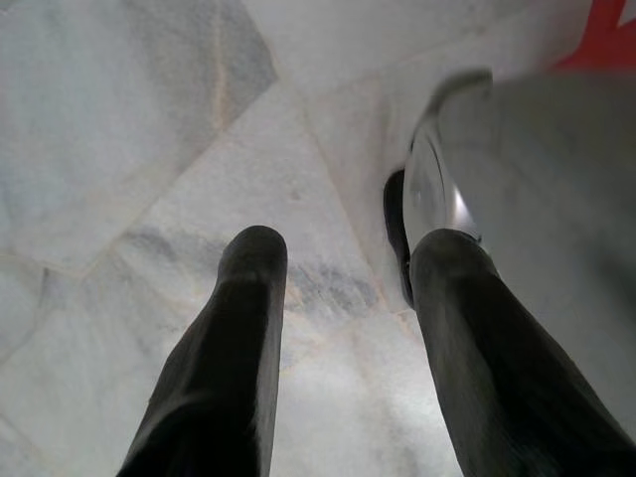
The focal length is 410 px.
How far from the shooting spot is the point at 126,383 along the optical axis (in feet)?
2.189

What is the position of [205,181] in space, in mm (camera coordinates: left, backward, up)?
(165, -577, 87)

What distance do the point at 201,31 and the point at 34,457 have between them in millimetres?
779

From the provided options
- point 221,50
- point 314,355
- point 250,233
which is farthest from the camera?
point 314,355

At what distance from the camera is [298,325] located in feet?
1.988

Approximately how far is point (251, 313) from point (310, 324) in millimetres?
546

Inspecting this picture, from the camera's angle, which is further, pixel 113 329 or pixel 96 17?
pixel 113 329

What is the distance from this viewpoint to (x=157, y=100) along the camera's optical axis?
55.8cm

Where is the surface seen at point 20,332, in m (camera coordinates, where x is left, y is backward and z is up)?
(0.498, -0.666, -0.150)

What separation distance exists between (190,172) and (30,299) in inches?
13.86

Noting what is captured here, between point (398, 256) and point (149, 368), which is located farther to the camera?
point (149, 368)

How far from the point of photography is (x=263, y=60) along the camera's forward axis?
53.1 cm

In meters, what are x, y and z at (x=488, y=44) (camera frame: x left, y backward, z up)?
(-0.212, -0.499, 0.249)

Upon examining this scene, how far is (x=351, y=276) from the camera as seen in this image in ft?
1.908

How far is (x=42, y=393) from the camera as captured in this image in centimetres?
69.0

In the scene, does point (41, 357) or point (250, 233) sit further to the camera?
point (41, 357)

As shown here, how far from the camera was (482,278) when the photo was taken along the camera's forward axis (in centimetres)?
7.7

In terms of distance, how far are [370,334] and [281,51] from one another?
414 millimetres

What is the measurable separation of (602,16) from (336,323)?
0.472 m

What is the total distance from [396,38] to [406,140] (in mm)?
129

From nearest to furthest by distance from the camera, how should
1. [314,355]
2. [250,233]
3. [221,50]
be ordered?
[250,233], [221,50], [314,355]

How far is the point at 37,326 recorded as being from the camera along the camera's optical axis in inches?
26.02

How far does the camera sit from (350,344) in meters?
0.602
